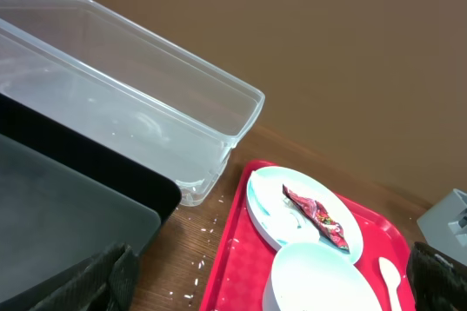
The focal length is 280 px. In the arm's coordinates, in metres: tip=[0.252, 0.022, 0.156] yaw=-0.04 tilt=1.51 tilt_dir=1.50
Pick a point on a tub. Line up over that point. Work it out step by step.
Tub: pixel (124, 95)
Spot straight below the gripper: below the image
Error right in the image: about -0.126 m
Error up in the image: about 0.208 m
Image right, in the arm's axes = (cos(yaw), sin(yaw)) = (cos(-0.04), sin(-0.04)) = (0.999, -0.040)
Image up, in the arm's axes = (-sin(yaw), cos(yaw)) = (0.040, 0.999)
Move = error right * image right + error up * image up = -0.126 * (0.999, -0.040) + 0.208 * (0.040, 0.999) = (-0.118, 0.213) m
Goal = tip + move = (0.252, 0.022) + (-0.118, 0.213) = (0.134, 0.235) m
Length of the move = sqrt((-0.118)^2 + 0.213^2) = 0.244 m
Lined up already (within 0.02 m)? 0.244 >= 0.02, so no
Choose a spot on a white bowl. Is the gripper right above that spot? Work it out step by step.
White bowl: pixel (320, 278)
Spot straight below the gripper: below the image
Error right in the image: about 0.129 m
Error up in the image: about 0.128 m
Image right, in the arm's axes = (cos(yaw), sin(yaw)) = (cos(-0.04), sin(-0.04)) = (0.999, -0.040)
Image up, in the arm's axes = (-sin(yaw), cos(yaw)) = (0.040, 0.999)
Move = error right * image right + error up * image up = 0.129 * (0.999, -0.040) + 0.128 * (0.040, 0.999) = (0.134, 0.123) m
Goal = tip + move = (0.252, 0.022) + (0.134, 0.123) = (0.386, 0.145) m
Length of the move = sqrt(0.134^2 + 0.123^2) = 0.182 m
Lined up (within 0.02 m)? 0.182 >= 0.02, so no
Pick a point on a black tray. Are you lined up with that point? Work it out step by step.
Black tray: pixel (64, 200)
Spot straight below the gripper: below the image
Error right in the image: about -0.133 m
Error up in the image: about 0.141 m
Image right, in the arm's axes = (cos(yaw), sin(yaw)) = (cos(-0.04), sin(-0.04)) = (0.999, -0.040)
Image up, in the arm's axes = (-sin(yaw), cos(yaw)) = (0.040, 0.999)
Move = error right * image right + error up * image up = -0.133 * (0.999, -0.040) + 0.141 * (0.040, 0.999) = (-0.127, 0.146) m
Goal = tip + move = (0.252, 0.022) + (-0.127, 0.146) = (0.125, 0.168) m
Length of the move = sqrt((-0.127)^2 + 0.146^2) = 0.194 m
Lined up (within 0.02 m)? 0.194 >= 0.02, so no
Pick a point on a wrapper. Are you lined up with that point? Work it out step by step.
Wrapper: pixel (317, 215)
Spot straight below the gripper: below the image
Error right in the image: about 0.147 m
Error up in the image: about 0.240 m
Image right, in the arm's axes = (cos(yaw), sin(yaw)) = (cos(-0.04), sin(-0.04)) = (0.999, -0.040)
Image up, in the arm's axes = (-sin(yaw), cos(yaw)) = (0.040, 0.999)
Move = error right * image right + error up * image up = 0.147 * (0.999, -0.040) + 0.240 * (0.040, 0.999) = (0.156, 0.234) m
Goal = tip + move = (0.252, 0.022) + (0.156, 0.234) = (0.408, 0.256) m
Length of the move = sqrt(0.156^2 + 0.234^2) = 0.281 m
Lined up (within 0.02 m)? 0.281 >= 0.02, so no
